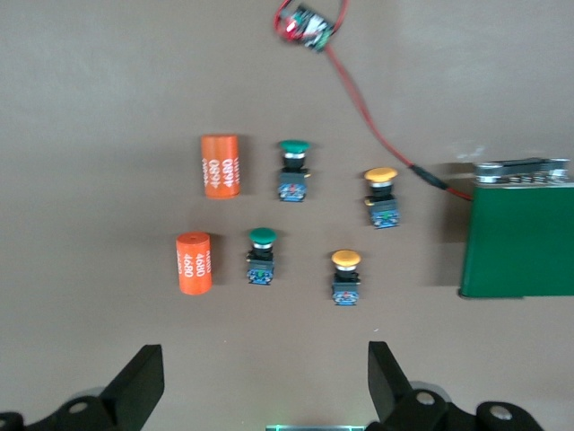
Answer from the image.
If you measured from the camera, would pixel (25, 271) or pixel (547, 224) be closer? Pretty sure it's pixel (547, 224).
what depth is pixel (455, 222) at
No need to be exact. Depth: 497 millimeters.
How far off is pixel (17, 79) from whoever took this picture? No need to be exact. The depth is 446 millimeters.
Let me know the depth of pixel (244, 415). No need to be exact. Estimated at 627 millimeters.
